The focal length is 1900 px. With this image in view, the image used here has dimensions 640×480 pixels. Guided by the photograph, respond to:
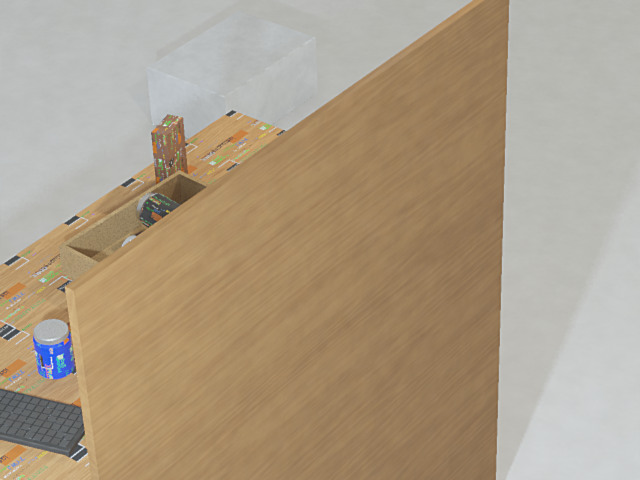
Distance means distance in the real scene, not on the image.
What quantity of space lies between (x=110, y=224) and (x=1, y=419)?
2.089 ft

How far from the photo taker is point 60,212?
6003mm

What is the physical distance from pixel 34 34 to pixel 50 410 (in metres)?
3.40

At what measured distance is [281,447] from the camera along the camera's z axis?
3883 millimetres

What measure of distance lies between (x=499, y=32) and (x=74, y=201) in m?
2.35

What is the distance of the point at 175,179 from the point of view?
4.36 metres

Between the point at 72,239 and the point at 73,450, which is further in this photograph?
the point at 72,239

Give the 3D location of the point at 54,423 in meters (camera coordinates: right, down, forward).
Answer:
(-0.525, 0.363, 3.751)

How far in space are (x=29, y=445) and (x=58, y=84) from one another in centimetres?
310.9

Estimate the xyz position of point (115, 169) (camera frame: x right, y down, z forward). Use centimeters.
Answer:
(-66.8, -23.0, 619.7)

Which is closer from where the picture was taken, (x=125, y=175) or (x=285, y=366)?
(x=285, y=366)

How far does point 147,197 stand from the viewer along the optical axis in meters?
4.24

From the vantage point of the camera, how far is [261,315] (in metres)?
3.65

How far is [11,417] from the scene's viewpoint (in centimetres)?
377.0

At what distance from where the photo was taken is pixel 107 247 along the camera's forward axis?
167.79 inches

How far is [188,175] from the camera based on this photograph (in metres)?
4.36

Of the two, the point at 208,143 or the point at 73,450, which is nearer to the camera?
the point at 73,450

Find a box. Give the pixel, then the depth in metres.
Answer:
(169, 147), 4.347 metres
